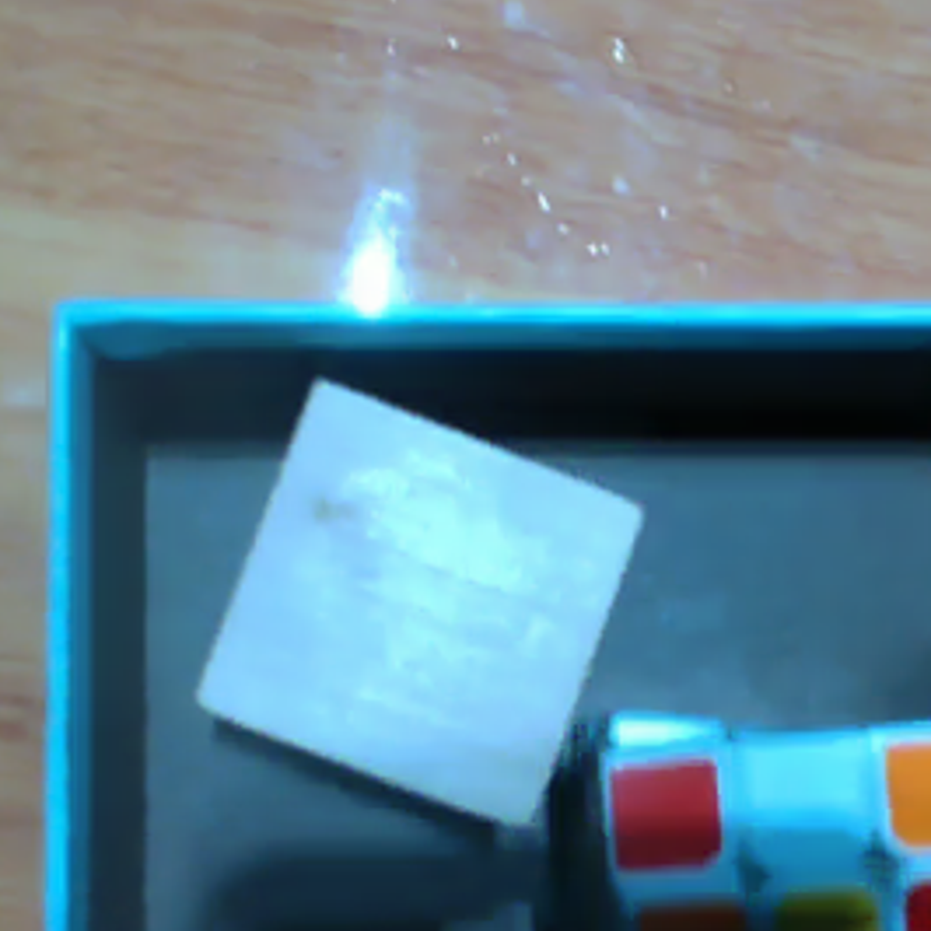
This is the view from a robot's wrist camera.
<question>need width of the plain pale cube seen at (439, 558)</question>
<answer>approx. 1.8 in</answer>
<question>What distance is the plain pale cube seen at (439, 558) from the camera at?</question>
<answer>approx. 8.3 in</answer>
